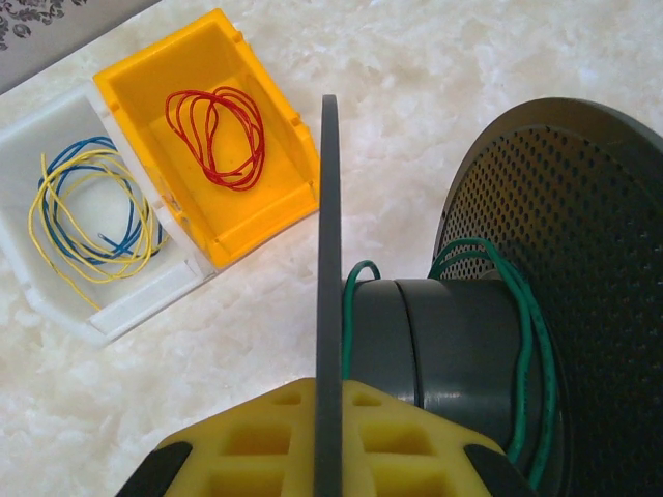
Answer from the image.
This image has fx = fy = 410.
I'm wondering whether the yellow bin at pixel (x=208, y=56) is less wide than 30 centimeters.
yes

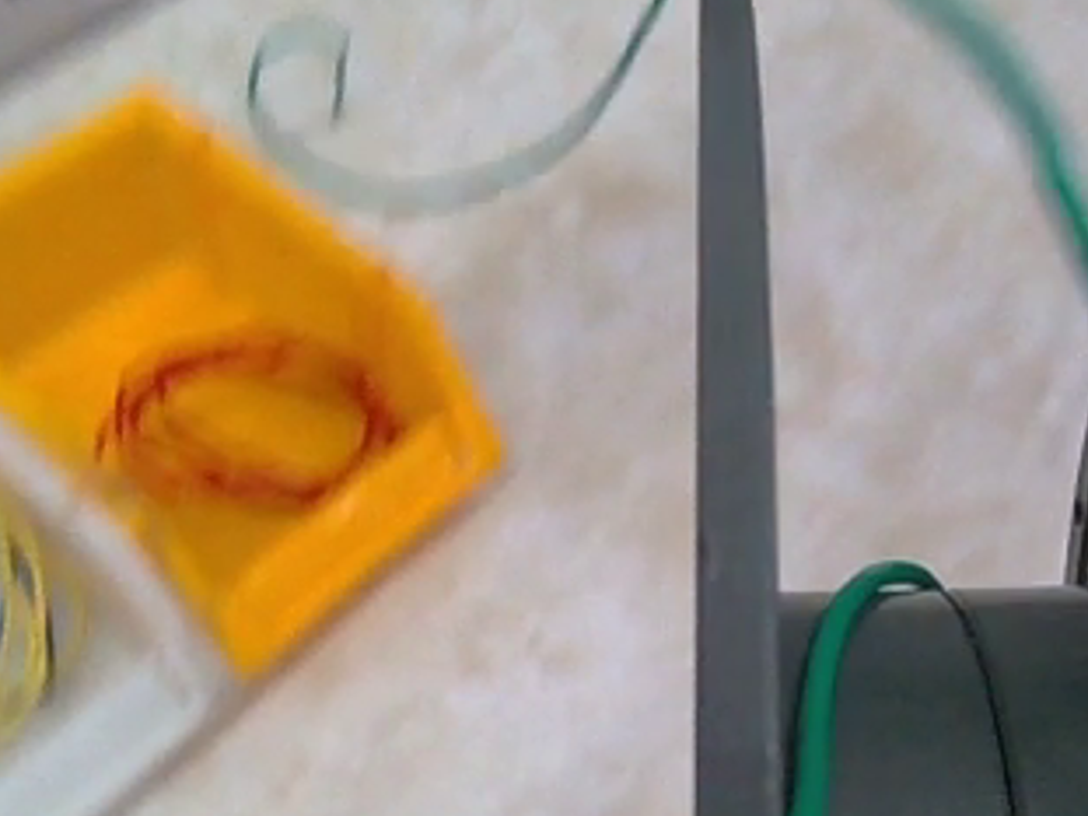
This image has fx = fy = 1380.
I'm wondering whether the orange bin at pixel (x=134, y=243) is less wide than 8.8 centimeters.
no

